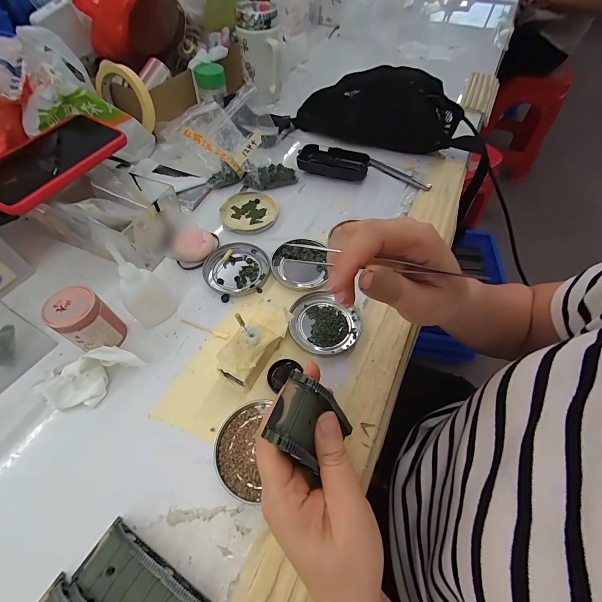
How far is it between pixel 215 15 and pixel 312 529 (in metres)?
0.76

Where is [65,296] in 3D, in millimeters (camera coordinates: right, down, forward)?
(-216, -4, 279)

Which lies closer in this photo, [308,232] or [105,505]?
[105,505]

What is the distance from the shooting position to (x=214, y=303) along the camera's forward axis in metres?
0.35

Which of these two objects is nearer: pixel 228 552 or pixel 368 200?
pixel 228 552

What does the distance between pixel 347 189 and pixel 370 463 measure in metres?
0.38

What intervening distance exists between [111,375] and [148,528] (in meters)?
0.14

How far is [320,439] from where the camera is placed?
0.629ft

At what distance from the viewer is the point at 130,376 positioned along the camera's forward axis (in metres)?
0.30

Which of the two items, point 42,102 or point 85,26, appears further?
point 85,26

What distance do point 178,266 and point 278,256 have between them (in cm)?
12.5

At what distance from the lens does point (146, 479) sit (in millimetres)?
256

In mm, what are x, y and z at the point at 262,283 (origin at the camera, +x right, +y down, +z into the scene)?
(-47, -21, 366)

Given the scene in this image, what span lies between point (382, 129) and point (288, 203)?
0.25 metres

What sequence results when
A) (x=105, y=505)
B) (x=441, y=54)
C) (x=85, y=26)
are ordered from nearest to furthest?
1. (x=105, y=505)
2. (x=85, y=26)
3. (x=441, y=54)

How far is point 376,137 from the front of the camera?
0.55 metres

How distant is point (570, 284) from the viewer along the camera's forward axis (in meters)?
0.29

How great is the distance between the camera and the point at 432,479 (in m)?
0.29

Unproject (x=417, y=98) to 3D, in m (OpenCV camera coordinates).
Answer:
(0.183, -0.319, 0.478)

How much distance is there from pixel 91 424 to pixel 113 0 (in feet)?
2.08

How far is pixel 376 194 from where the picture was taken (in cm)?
47.0

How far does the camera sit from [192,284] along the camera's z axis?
36.5 cm

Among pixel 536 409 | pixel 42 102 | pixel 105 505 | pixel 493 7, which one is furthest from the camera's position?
pixel 493 7
